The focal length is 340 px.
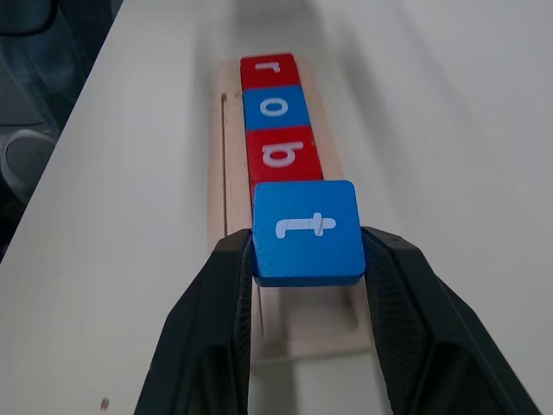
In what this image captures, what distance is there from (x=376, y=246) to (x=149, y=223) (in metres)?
0.109

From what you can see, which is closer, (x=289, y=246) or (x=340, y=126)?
(x=289, y=246)

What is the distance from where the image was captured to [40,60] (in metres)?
0.658

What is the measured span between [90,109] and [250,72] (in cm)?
9.8

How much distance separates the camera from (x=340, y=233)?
0.094m

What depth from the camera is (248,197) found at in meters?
0.152

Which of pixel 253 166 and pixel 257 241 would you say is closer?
pixel 257 241

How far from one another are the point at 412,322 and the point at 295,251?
1.41 inches

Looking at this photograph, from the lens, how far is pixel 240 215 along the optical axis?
14.8cm

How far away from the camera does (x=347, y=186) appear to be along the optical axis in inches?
4.01

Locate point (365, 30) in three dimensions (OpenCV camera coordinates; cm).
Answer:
(6.6, -12.5, 23.8)

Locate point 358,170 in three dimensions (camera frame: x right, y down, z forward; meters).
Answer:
(0.043, -0.019, 0.170)

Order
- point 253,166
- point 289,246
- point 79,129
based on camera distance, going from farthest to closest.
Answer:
point 79,129, point 253,166, point 289,246

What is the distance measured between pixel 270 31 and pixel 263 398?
22.8 cm

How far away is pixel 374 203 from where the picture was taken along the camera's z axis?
0.160m

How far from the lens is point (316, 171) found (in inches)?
5.93

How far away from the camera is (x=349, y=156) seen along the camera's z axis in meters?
0.176

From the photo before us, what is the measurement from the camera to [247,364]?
0.075 m

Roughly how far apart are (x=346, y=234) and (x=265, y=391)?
0.065 m

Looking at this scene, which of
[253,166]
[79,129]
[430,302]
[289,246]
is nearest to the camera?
[430,302]

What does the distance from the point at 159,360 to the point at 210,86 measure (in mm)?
168

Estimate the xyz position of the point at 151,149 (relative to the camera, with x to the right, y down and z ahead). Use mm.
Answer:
(-64, -32, 182)

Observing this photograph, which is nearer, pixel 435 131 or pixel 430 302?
pixel 430 302
